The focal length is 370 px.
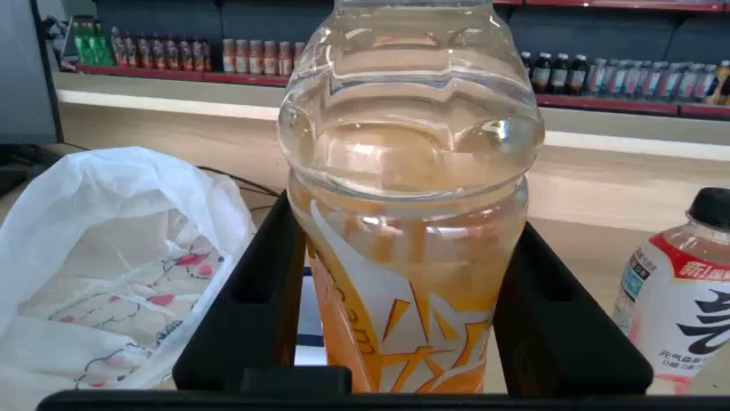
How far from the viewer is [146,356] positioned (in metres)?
0.356

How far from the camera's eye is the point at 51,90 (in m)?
0.562

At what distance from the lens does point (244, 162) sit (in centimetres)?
68.8

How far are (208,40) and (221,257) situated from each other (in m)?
1.831

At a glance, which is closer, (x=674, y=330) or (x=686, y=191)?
(x=674, y=330)

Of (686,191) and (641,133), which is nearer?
(641,133)

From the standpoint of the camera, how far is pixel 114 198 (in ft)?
1.625

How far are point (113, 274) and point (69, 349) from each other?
0.119m

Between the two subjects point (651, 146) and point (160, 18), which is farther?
point (160, 18)

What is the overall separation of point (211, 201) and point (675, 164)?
648mm

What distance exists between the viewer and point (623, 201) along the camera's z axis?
587 millimetres

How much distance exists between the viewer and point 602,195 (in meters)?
0.590

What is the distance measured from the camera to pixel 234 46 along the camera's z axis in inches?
70.27

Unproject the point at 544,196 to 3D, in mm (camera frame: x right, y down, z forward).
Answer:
(297, -12, 611)

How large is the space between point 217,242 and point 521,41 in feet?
5.737

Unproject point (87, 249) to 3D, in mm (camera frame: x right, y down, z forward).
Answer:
(-357, 58, 480)

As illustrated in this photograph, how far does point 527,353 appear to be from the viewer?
3.03 inches
